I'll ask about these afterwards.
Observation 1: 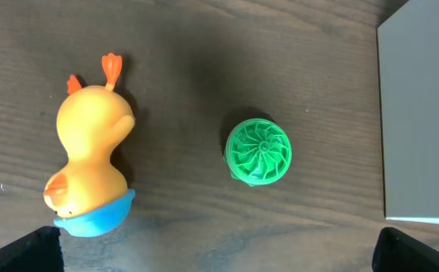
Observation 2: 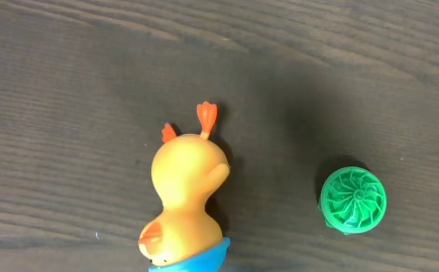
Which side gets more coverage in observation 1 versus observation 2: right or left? Right.
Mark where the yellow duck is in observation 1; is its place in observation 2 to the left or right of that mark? Right.
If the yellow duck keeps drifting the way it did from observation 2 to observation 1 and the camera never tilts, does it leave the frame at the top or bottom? Top.
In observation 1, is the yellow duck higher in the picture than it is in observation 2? Yes.
